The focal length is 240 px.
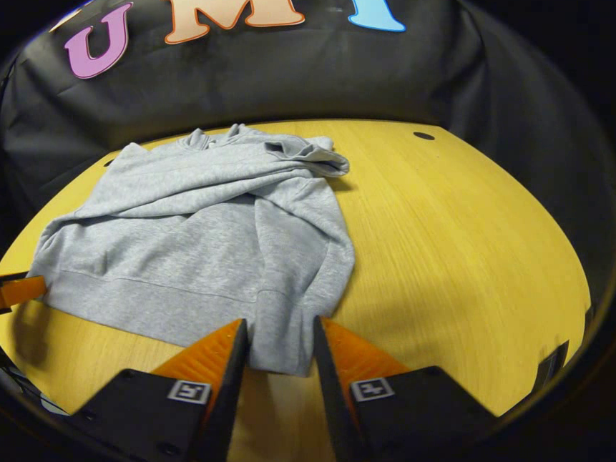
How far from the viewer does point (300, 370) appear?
119 millimetres

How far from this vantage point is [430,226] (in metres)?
0.230

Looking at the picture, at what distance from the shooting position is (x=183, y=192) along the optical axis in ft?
0.756

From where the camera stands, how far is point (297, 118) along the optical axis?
541mm

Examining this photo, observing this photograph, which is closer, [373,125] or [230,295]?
[230,295]

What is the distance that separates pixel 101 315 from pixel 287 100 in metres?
0.613

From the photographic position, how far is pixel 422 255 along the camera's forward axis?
19.9cm

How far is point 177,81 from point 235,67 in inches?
6.34

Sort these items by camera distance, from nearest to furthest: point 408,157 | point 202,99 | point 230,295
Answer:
1. point 230,295
2. point 408,157
3. point 202,99

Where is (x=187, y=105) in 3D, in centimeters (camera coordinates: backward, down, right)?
(-46.0, -38.2, -30.6)

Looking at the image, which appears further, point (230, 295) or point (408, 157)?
point (408, 157)

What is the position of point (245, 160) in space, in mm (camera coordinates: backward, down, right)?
(-255, -96, -73)

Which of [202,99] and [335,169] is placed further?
[202,99]

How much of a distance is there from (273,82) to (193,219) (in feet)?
1.565

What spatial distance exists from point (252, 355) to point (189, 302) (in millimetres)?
75

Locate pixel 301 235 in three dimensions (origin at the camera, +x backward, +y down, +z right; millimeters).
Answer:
(-208, 5, -6)

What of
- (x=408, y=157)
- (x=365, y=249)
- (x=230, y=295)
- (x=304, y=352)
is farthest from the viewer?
(x=408, y=157)

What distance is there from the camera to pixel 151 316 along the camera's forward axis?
142mm

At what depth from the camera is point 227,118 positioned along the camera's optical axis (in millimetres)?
511

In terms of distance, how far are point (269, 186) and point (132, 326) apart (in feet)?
0.689

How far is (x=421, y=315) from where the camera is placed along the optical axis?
0.504 feet

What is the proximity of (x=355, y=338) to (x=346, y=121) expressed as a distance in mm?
581

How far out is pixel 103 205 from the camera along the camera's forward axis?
0.223m
